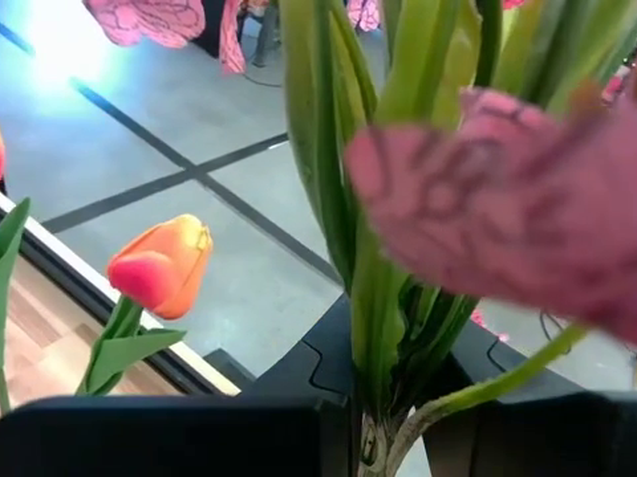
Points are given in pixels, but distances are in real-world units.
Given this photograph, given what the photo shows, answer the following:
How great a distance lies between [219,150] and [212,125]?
0.823 feet

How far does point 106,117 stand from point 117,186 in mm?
544

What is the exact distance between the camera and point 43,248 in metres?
0.516

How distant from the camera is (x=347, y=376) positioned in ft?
0.208

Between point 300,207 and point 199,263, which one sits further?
point 300,207

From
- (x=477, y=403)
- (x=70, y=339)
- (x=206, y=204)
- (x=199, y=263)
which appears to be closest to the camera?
(x=477, y=403)

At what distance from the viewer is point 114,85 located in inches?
96.21

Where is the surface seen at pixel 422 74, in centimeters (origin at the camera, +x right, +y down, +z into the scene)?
(1.5, -2.3, 5.9)

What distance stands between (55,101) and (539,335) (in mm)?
2597

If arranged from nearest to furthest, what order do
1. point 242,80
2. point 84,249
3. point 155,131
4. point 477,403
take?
1. point 477,403
2. point 84,249
3. point 155,131
4. point 242,80

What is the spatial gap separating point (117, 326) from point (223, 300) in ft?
4.742

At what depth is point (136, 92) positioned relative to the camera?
2.464 metres

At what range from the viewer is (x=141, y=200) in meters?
1.859

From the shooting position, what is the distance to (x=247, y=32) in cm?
319.8

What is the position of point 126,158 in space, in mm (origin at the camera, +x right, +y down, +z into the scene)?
(-868, -367, 2031)

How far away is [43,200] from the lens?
171.8 centimetres

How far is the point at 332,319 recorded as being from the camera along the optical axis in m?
0.085

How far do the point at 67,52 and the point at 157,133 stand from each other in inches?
33.82

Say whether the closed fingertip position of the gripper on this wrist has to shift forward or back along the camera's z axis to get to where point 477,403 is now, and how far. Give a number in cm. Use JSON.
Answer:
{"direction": "back", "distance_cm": 4.6}

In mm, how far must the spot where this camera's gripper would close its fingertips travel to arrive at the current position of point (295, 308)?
1605

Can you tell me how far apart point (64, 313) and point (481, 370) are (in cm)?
51.2

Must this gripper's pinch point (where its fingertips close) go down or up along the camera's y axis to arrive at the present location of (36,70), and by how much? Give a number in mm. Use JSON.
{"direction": "up", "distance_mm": 885}

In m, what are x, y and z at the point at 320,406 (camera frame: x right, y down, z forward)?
(0.000, 0.014, 0.036)

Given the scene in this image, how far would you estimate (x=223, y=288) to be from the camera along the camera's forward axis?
5.440 feet

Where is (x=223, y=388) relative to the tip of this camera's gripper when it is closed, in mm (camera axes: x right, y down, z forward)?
(-115, 136, 342)

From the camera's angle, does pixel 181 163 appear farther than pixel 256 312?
Yes

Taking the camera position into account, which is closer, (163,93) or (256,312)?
(256,312)
